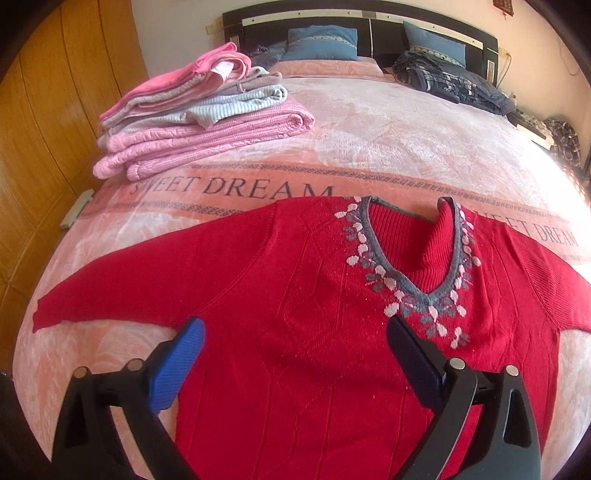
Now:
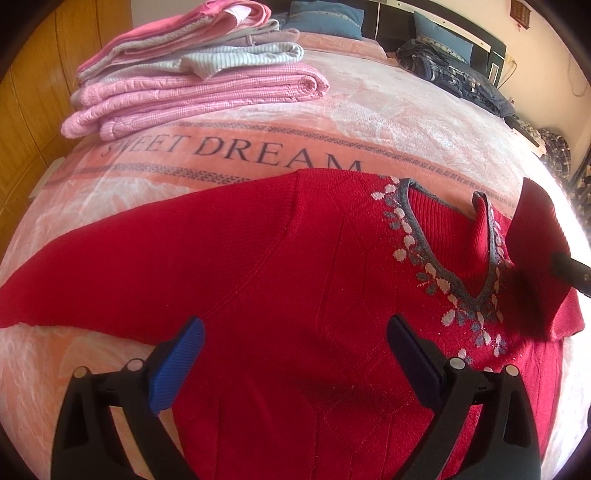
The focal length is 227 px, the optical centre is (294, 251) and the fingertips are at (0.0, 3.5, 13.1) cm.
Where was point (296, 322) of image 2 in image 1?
[264, 310]
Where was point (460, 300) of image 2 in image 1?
[408, 295]
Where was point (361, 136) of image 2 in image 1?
[338, 163]
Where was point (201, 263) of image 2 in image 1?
[204, 272]
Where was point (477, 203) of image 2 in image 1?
[440, 208]
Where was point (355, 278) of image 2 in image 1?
[311, 279]
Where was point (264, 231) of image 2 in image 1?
[249, 249]
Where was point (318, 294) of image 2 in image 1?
[282, 291]
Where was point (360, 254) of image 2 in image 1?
[318, 261]
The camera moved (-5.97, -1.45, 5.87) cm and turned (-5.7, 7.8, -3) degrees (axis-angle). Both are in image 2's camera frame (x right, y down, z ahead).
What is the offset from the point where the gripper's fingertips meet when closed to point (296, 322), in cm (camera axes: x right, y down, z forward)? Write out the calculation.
Match in image 1: (264, 310)
Lens distortion: small
Corrected for the turn = (264, 310) rotated by (5.7, -7.8, 3) degrees = (230, 285)
Shift in x = 230 - 296 = -66 px
Pixels from centre = 230 - 294 = -64 px
Depth = (focal length · move right - pixels from centre · move ahead) / shift = (227 · (-5.97) - (-64) · 5.87) / (-66) = (-1355.19 - (-375.68)) / (-66) = -979.51 / (-66) = 14.8 cm
Right of the camera = (x - centre x) · depth / focal length = (296 - 294) · 14.8 / 227 = 0.1 cm
Down from the camera = (y - centre y) · depth / focal length = (322 - 251) · 14.8 / 227 = 4.6 cm
From the fingertips = (right, down, depth) - fingertips = (0.1, 4.6, 14.8) - (0.0, 3.5, 13.1) = (0.1, 1.1, 1.7) cm
If I closed now, would that point be between the fingertips? no
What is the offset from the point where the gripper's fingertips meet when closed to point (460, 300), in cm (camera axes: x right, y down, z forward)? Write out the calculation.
Match in image 1: (408, 295)
Lens distortion: too large to triangulate
Depth ≈ 14.8 cm
Right of the camera ≈ 13.8 cm
Down from the camera ≈ 4.1 cm
From the fingertips = (right, down, depth) - fingertips = (13.8, 4.1, 14.8) - (0.0, 3.5, 13.1) = (13.8, 0.6, 1.7) cm
If I closed now, would that point be between the fingertips? no
